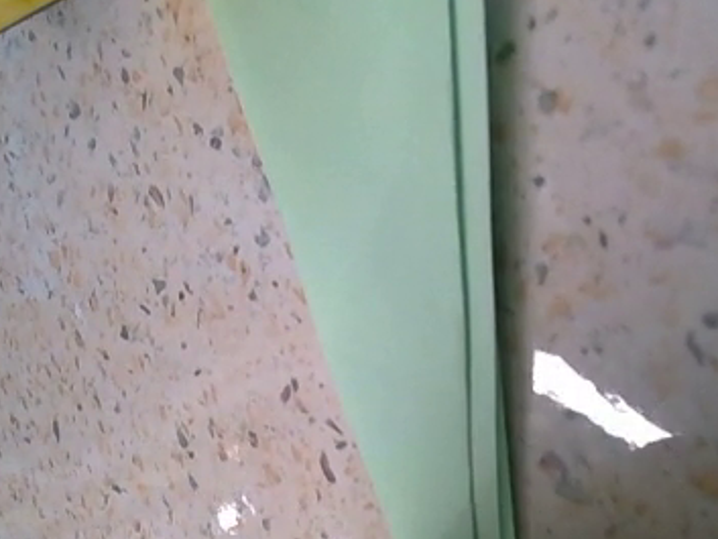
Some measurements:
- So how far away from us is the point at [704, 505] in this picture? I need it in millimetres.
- 66 millimeters
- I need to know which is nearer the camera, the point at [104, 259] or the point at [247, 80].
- the point at [247, 80]
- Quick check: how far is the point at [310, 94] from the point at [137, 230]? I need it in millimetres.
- 59 millimeters
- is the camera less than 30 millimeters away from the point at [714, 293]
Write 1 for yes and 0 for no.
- 0
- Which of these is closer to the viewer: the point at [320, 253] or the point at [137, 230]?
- the point at [320, 253]
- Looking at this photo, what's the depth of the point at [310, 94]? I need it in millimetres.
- 89 millimeters
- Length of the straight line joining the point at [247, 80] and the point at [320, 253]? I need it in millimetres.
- 24 millimeters
